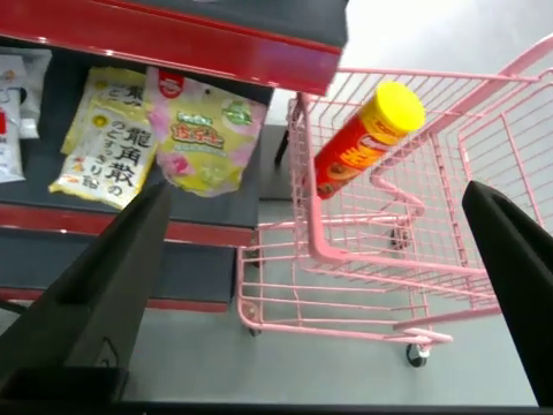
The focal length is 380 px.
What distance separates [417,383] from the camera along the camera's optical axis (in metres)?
1.154

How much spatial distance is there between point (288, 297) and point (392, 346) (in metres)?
0.372

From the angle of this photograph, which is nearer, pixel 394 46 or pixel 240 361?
pixel 240 361

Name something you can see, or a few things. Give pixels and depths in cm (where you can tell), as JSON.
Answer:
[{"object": "yellow lid", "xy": [399, 106], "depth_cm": 44.7}, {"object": "pink wire cart", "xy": [462, 288]}]

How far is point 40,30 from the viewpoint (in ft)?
0.886

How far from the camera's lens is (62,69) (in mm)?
699

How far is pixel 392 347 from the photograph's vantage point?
118.0 centimetres

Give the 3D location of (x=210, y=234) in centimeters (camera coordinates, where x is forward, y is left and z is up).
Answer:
(66.8, 11.7, -4.8)

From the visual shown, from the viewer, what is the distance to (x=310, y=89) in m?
0.317

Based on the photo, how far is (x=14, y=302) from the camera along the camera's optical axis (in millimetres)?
945

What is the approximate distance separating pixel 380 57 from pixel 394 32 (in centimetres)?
22.0

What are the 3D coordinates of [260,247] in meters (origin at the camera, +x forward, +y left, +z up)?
(1.097, 0.046, -0.116)

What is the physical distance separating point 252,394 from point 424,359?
52.2 centimetres

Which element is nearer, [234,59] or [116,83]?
[234,59]

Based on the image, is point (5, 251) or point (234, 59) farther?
point (5, 251)

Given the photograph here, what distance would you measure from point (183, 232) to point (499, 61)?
2.201 meters

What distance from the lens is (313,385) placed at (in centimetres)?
108.1

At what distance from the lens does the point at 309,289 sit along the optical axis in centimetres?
118.1
